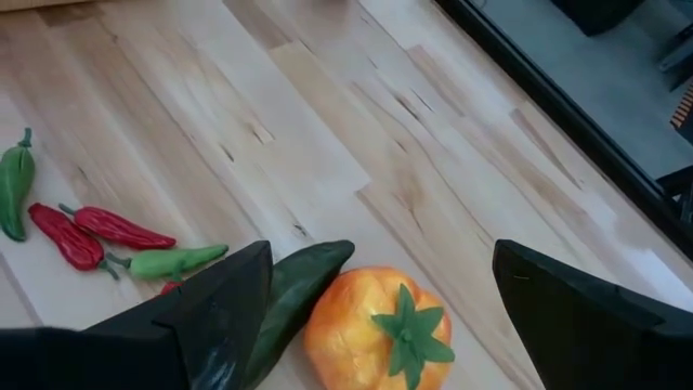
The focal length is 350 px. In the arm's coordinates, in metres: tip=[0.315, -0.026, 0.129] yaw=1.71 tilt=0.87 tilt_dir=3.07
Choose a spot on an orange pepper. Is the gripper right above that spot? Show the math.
Orange pepper: at (374, 329)
Going straight down, the gripper lands at: (332, 307)
Error right in the picture ≈ 0.020 m
Error up in the picture ≈ -0.012 m
Picture right, in the arm's axes = (cos(yaw), sin(yaw)) = (cos(1.71), sin(1.71)) = (-0.139, 0.990)
Picture up, in the arm's axes = (-sin(yaw), cos(yaw)) = (-0.990, -0.139)
Move = error right × picture right + error up × picture up = 0.020 × (-0.139, 0.990) + (-0.012) × (-0.990, -0.139) = (0.009, 0.021) m
New position = tip + move = (0.315, -0.026) + (0.009, 0.021) = (0.324, -0.005) m
Distance to move = √(0.009² + 0.021²) = 0.023 m
Lined up (within 0.02 m)? 0.023 ≥ 0.02, so no
